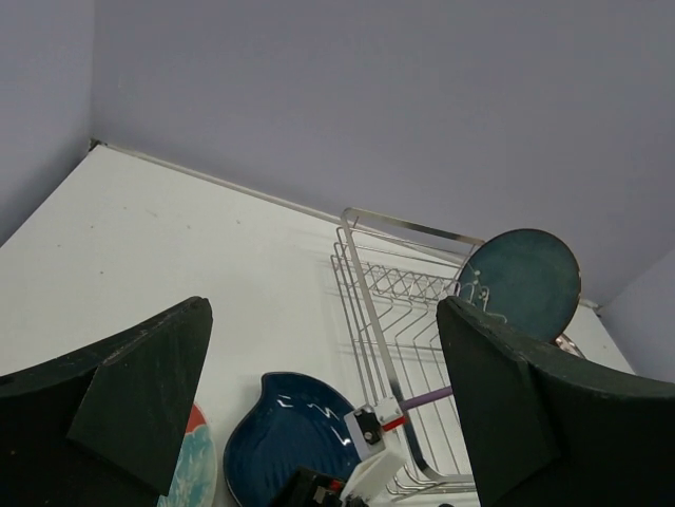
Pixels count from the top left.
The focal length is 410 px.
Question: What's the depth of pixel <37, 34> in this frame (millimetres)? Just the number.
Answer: 466

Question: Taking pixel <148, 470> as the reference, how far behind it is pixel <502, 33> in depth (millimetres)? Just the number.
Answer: 516

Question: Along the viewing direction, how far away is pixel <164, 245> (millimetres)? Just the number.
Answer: 574

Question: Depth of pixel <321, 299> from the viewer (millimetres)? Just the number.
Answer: 625

